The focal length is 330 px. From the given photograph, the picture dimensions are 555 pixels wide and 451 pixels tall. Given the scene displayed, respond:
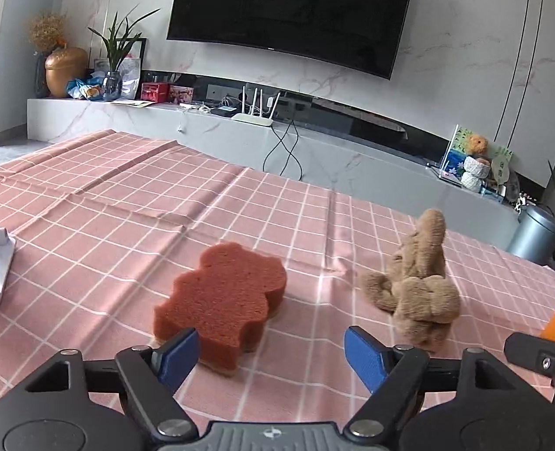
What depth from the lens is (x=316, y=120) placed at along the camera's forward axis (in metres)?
1.70

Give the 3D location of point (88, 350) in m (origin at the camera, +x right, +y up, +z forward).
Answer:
(-0.138, -0.088, 0.197)

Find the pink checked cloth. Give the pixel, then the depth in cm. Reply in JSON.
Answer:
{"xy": [104, 225], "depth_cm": 34.2}

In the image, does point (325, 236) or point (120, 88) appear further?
point (120, 88)

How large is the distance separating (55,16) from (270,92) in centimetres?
163.1

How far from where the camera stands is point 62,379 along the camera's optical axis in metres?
0.07

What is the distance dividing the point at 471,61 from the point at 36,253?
1.91m

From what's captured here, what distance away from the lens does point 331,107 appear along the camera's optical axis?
1.65 metres

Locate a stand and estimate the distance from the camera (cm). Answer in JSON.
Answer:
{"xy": [3, 260], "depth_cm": 23.9}

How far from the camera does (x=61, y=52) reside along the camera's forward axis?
154.1 cm

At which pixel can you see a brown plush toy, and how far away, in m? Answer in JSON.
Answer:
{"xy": [417, 284], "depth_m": 0.267}

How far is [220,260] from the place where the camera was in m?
0.28

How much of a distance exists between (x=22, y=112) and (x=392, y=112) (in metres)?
2.50

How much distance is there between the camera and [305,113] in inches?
66.40

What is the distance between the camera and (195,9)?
1.45m

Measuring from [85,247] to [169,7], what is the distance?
1864mm

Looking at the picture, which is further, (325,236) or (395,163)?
(395,163)

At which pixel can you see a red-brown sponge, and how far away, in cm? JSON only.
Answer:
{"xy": [222, 298], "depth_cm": 23.5}

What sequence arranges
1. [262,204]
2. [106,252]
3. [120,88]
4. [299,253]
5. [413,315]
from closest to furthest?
1. [413,315]
2. [106,252]
3. [299,253]
4. [262,204]
5. [120,88]

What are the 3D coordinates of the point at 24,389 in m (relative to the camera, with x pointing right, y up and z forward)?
(-0.063, -0.039, 0.055)

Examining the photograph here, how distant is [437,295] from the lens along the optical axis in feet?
0.83
